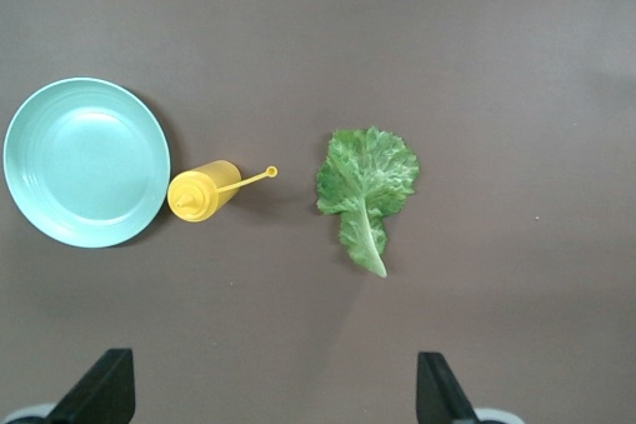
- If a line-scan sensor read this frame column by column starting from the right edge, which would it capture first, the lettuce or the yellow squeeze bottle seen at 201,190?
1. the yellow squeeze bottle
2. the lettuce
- 2. the lettuce
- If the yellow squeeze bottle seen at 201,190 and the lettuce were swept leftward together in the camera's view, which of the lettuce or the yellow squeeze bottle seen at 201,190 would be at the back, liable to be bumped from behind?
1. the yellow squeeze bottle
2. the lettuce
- 2. the lettuce
